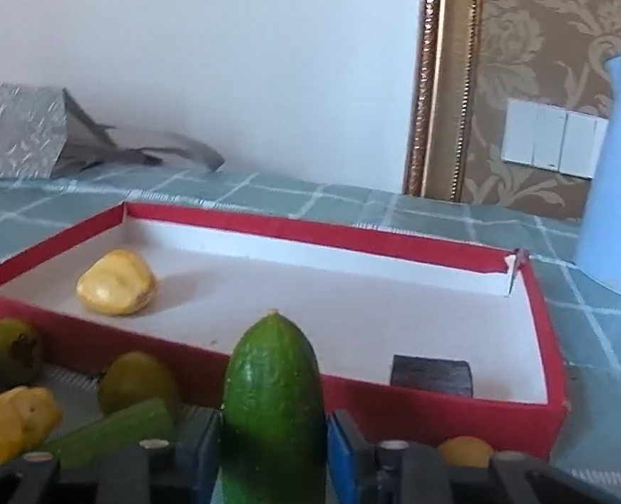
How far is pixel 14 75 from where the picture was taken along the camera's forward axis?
921mm

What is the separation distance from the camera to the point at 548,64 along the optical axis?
668mm

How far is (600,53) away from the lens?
64.6 centimetres

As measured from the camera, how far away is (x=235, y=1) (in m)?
0.813

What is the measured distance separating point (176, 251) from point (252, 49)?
53.7 centimetres

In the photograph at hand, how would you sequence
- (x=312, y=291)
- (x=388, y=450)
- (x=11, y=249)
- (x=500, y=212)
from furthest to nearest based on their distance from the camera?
(x=500, y=212) > (x=11, y=249) > (x=312, y=291) > (x=388, y=450)

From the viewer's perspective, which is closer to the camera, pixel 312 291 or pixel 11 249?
pixel 312 291

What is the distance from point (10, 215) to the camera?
487 mm

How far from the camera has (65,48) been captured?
2.913 feet

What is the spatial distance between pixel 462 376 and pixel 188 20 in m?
0.812

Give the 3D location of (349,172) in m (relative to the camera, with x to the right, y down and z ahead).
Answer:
(0.064, -0.130, 0.864)

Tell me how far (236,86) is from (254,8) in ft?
0.453

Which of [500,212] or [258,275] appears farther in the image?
[500,212]

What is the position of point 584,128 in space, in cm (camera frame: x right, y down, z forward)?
(39.6, -18.2, 68.0)

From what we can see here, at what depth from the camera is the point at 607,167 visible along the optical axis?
45.6cm

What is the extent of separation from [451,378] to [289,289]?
0.167m

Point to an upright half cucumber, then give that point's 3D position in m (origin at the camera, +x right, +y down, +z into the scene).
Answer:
(272,427), at (-0.009, 0.044, 0.130)

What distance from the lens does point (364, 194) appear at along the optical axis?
2.193ft
